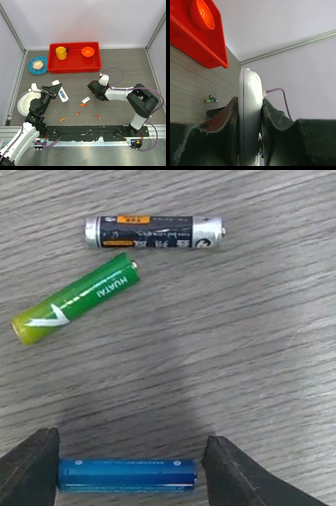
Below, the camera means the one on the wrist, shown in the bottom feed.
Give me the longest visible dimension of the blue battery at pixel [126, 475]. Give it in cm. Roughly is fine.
4 centimeters

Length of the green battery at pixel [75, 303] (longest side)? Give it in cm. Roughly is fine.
4 centimeters

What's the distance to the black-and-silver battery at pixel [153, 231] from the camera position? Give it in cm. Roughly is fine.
14 centimeters

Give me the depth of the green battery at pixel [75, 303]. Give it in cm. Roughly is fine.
14 centimeters

